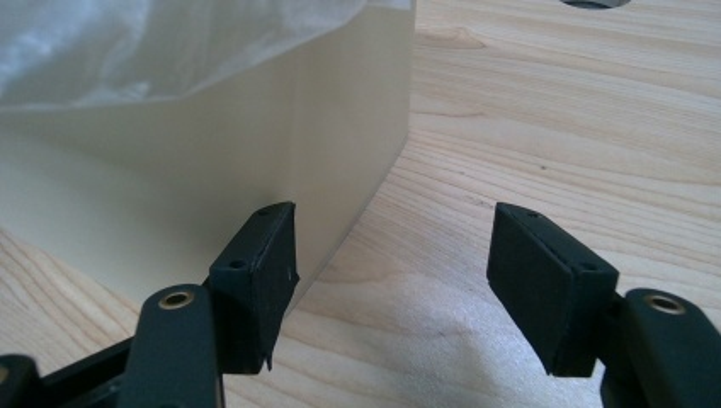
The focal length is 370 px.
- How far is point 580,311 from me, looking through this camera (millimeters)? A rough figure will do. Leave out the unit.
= 68
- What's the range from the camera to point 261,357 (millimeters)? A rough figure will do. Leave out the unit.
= 72
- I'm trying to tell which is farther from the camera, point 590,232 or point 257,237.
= point 590,232
